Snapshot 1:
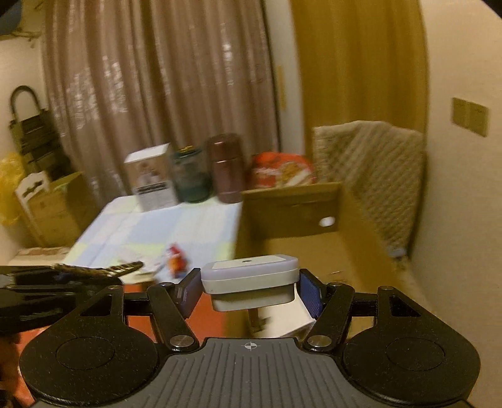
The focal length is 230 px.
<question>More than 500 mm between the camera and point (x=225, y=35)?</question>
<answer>Yes</answer>
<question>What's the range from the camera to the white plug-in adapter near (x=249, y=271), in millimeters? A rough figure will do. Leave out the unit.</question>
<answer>122</answer>
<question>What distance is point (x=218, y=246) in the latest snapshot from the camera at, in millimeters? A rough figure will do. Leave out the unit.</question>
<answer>555</answer>
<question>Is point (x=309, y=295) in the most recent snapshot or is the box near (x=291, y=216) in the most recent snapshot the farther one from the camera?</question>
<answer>box near (x=291, y=216) in the most recent snapshot</answer>
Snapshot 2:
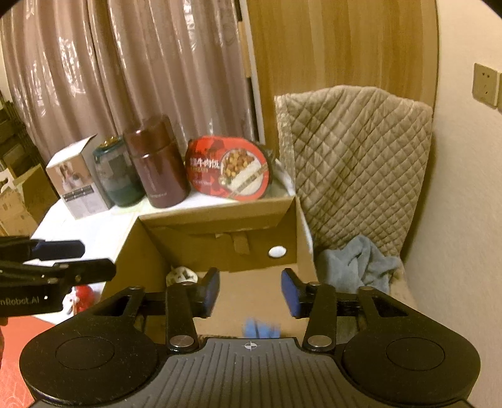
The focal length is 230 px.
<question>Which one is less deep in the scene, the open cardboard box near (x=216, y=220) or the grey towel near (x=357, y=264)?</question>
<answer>open cardboard box</answer>
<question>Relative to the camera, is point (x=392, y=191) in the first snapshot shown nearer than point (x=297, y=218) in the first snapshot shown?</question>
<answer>No</answer>
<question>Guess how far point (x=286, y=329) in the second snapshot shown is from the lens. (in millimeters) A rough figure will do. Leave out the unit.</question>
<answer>281</answer>
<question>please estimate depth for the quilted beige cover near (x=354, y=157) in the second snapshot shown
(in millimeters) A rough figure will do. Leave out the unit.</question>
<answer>506</answer>
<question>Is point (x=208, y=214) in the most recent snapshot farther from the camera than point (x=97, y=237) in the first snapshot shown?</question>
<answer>No</answer>
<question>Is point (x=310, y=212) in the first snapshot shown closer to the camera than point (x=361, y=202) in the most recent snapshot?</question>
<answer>Yes</answer>
